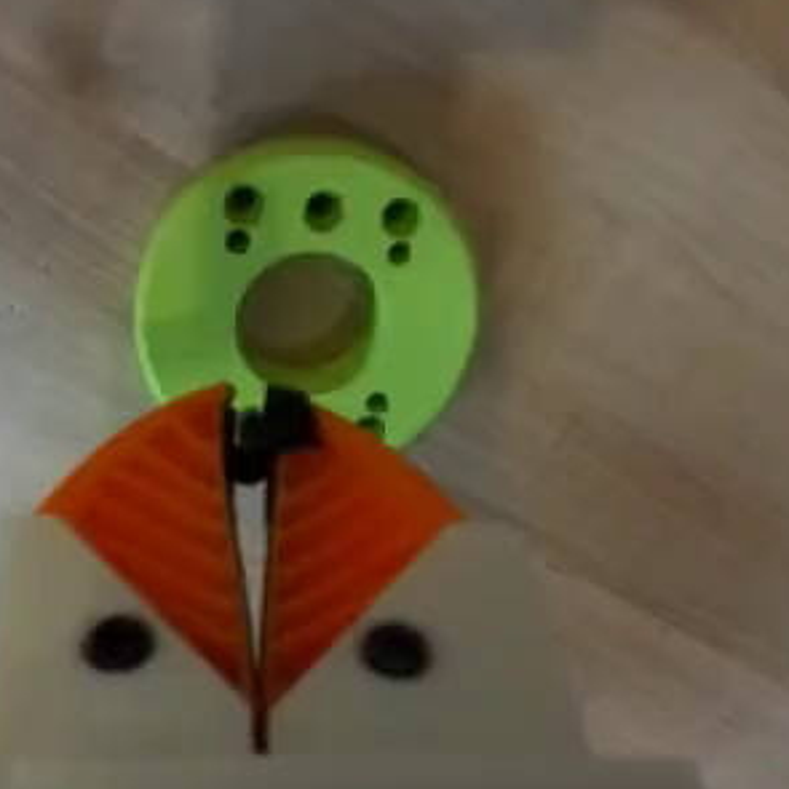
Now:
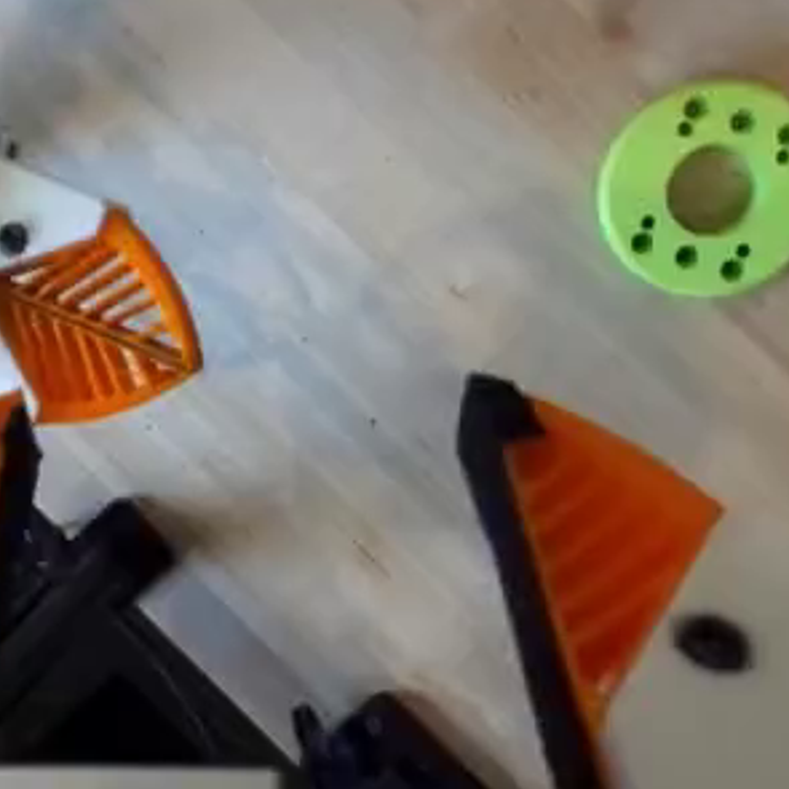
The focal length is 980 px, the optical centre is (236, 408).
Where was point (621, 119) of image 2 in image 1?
[141, 220]
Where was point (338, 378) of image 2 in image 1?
out of view
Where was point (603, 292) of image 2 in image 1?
hidden
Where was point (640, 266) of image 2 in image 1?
hidden
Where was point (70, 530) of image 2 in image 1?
out of view
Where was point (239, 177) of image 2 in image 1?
out of view
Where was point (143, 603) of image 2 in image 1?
out of view
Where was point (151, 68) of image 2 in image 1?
out of view
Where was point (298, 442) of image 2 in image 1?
out of view
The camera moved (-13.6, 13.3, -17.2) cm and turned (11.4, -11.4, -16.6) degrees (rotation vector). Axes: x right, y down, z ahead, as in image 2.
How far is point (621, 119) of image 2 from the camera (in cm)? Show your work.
Match in image 1: (141, 220)
Lens distortion: small
Corrected for the turn = (141, 220) rotated by (-11.4, 11.4, 16.6) degrees = (364, 424)
Shift in y = 424 − 119 = 305 px
Pixels from centre = 424 − 408 = 16 px
Depth = (focal length × move down − pixels from centre × move ahead) / shift = (980 × 13.3 − 16 × (-17.2)) / 305 = (13034 − (-275.2)) / 305 = 13309.2 / 305 = 43.6 cm
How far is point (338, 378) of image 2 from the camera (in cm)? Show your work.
Match in image 1: out of view, so can't triangulate
Depth by eye ≈ 48.3 cm
